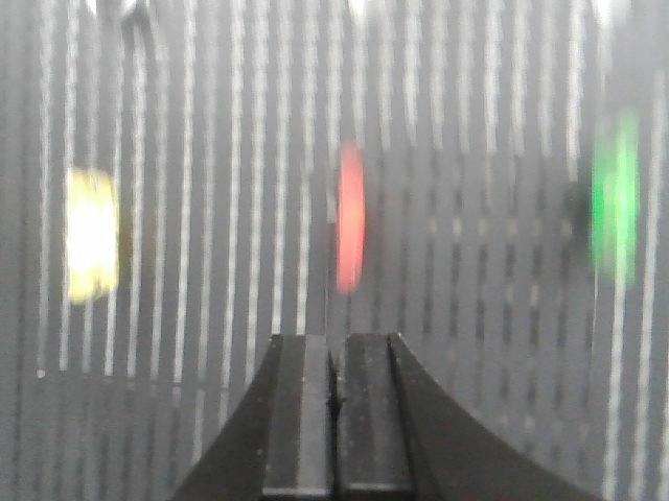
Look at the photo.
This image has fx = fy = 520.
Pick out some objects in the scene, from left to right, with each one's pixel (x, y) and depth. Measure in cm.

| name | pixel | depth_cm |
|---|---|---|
| yellow object | [92, 201] | 34.0 |
| red object | [350, 239] | 31.9 |
| green object | [615, 186] | 30.3 |

